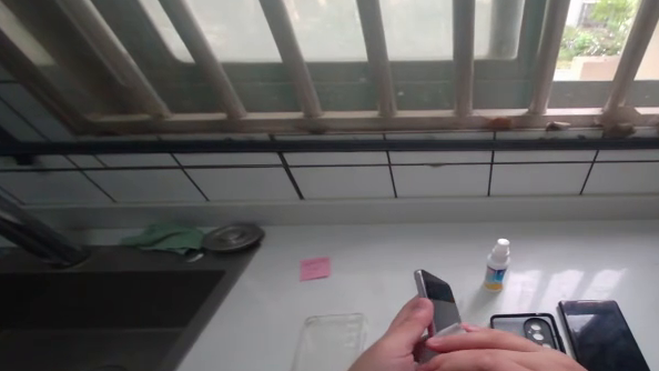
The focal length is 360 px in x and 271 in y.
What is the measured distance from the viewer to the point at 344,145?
1.774 feet

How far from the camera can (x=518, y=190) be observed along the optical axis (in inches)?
20.15

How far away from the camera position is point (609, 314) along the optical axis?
0.31 meters

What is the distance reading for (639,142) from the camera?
0.41 meters

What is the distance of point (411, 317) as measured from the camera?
0.27m

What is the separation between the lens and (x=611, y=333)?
11.48 inches

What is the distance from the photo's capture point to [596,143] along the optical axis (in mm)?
430

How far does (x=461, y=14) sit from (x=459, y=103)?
0.12 m

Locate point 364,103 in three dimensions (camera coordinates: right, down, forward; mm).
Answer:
(50, -142, 516)

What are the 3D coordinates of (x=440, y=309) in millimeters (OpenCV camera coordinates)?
(108, 171, 340)

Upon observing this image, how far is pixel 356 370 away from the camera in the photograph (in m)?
0.24

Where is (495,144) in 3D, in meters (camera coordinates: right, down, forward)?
(0.223, -0.080, 0.472)

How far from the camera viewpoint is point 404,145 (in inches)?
20.28
